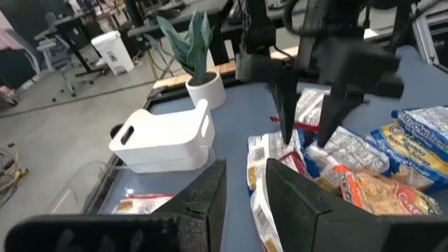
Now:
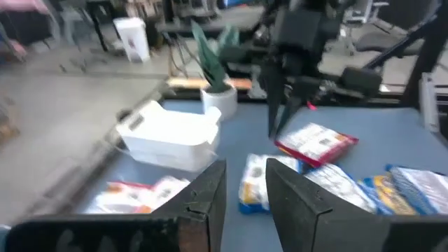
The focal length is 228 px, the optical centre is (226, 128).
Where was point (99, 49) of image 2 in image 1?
[83, 71]
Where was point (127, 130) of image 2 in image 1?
[119, 145]
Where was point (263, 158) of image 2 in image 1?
[263, 138]
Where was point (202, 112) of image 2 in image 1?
[193, 107]
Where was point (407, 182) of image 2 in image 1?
[417, 124]
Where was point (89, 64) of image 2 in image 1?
[77, 88]
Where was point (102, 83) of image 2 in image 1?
[95, 104]
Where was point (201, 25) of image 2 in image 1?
[169, 19]
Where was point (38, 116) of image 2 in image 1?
[42, 152]
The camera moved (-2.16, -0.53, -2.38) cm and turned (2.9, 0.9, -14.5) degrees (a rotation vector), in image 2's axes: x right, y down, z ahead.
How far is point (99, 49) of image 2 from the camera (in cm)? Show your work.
Same point in image 1: (83, 71)
Lens distortion: small
Without the rotation = (83, 71) rotated by (-2.9, -0.9, 14.5) degrees = (98, 48)
Parallax in x = 98 - 99 = -1 px, too small to triangulate
Depth by eye ≈ 436.9 cm
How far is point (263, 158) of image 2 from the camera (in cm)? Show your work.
Same point in image 1: (263, 138)
Lens distortion: small
Without the rotation = (263, 138) rotated by (-2.9, -0.9, 14.5) degrees = (254, 158)
Parallax in x = 254 - 263 = -9 px, too small to triangulate
Depth by eye ≈ 44.6 cm
